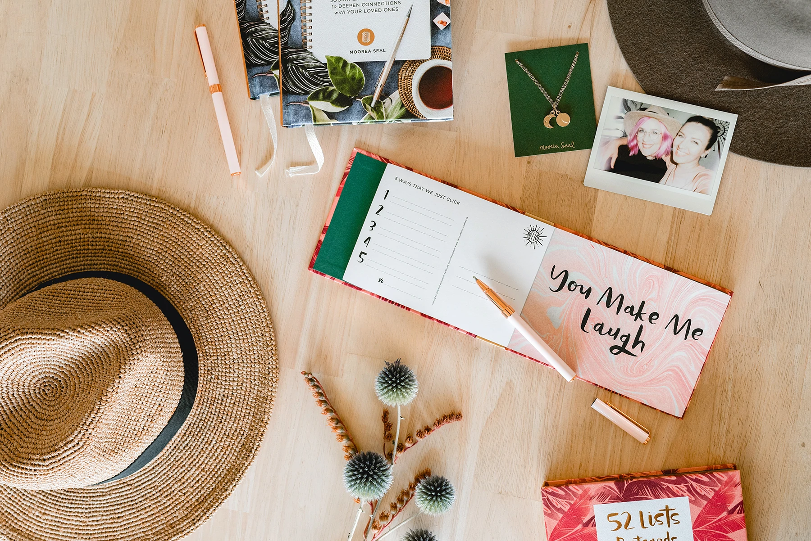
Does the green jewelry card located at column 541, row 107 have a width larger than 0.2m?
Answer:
no
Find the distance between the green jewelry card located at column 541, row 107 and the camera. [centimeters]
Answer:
about 46.9cm
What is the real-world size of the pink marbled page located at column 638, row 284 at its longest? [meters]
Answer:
about 0.155m
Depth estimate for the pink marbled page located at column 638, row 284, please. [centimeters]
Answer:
about 46.7cm
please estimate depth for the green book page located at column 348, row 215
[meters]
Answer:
about 0.472m
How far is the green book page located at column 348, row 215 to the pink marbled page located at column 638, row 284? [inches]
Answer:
about 9.7in
